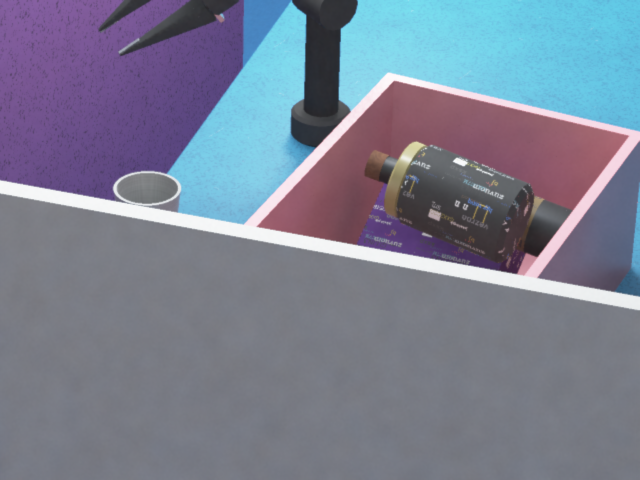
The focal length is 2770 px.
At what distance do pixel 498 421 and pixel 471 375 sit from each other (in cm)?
4.9

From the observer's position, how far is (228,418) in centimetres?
247.0

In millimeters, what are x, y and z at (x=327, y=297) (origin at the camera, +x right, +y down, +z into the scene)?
(6, 49, 2373)

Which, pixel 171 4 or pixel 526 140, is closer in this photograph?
pixel 526 140

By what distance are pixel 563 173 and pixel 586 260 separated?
6.96 inches

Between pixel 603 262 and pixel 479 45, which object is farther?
pixel 479 45

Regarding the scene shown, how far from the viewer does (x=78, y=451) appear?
2541mm

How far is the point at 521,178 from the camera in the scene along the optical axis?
3.05 m

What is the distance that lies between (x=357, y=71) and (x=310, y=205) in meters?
0.56

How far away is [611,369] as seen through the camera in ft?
7.62

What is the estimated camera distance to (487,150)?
10.024 feet

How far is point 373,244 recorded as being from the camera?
2.97m

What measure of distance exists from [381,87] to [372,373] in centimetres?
70.9

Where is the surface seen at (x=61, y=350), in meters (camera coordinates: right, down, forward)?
(-0.232, 0.099, 2.488)

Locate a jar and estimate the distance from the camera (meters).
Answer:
(459, 201), 2.822 meters

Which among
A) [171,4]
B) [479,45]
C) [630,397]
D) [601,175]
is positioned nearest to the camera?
[630,397]

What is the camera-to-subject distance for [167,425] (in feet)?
8.18

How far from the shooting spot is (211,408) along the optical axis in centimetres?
247.0
